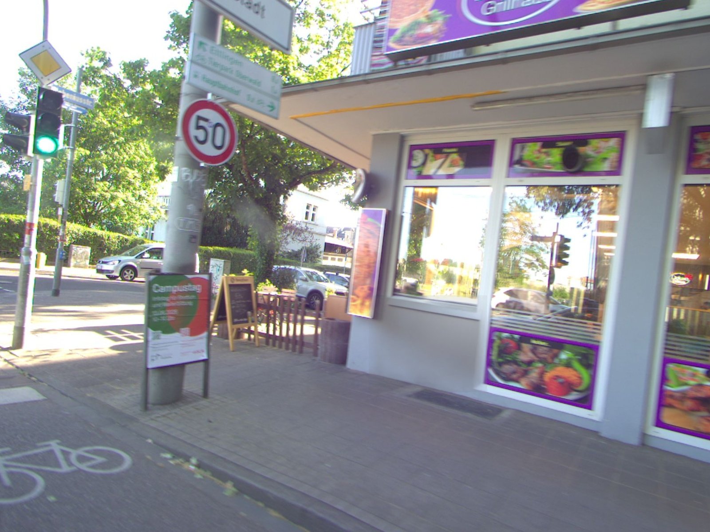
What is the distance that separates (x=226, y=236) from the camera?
34.7 metres

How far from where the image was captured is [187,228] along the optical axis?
118 feet

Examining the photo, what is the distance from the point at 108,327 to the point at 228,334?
219 centimetres

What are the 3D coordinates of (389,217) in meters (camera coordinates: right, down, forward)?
(0.47, -0.62, 5.86)

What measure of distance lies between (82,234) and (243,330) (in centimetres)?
1816

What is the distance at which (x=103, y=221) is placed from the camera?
79.3 ft

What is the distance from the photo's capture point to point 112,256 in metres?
19.1

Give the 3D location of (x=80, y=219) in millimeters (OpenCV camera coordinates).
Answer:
(-14914, -2410, 23999)

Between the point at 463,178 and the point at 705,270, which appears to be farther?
the point at 705,270

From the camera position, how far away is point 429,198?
7376 millimetres

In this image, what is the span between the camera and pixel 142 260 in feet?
63.0

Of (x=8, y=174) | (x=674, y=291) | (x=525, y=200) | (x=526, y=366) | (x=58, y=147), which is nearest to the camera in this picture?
(x=674, y=291)

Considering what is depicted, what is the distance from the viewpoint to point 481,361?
518cm

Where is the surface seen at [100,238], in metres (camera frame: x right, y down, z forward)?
(-12.83, -1.32, 22.18)

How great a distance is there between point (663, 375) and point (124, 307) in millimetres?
10325

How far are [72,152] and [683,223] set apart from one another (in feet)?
41.6

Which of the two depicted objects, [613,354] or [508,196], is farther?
[508,196]

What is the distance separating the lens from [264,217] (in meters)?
14.3

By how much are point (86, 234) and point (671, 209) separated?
940 inches

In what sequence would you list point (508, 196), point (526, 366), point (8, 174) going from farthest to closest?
point (8, 174), point (508, 196), point (526, 366)

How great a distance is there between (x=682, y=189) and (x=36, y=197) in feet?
99.1

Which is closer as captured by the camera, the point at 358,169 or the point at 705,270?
the point at 358,169

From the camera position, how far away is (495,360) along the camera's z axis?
503cm
